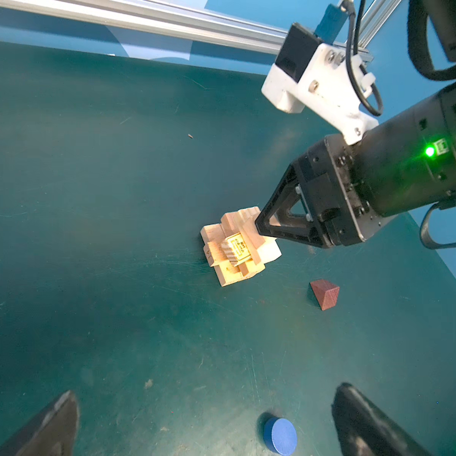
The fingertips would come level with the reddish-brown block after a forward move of 233 mm.
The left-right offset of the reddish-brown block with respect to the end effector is 172 mm right.
